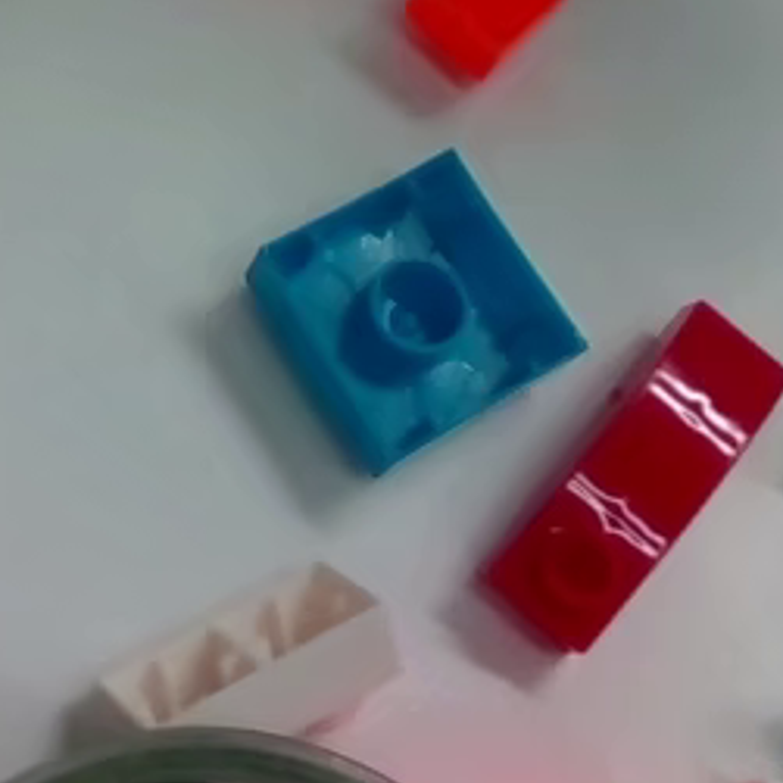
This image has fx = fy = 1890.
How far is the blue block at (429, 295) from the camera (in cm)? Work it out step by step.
True size ≈ 3.4 cm
Edge pixels: (297, 376), (516, 243)
Size in pixels = √((516 − 297)² + (376 − 243)²) = 256 px
Depth = focal length × true size ÷ size in pixels = 1890 × 3.4 ÷ 256 = 25.1 cm
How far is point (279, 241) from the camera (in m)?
0.24
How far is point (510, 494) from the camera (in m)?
0.24
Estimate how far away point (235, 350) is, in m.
0.25
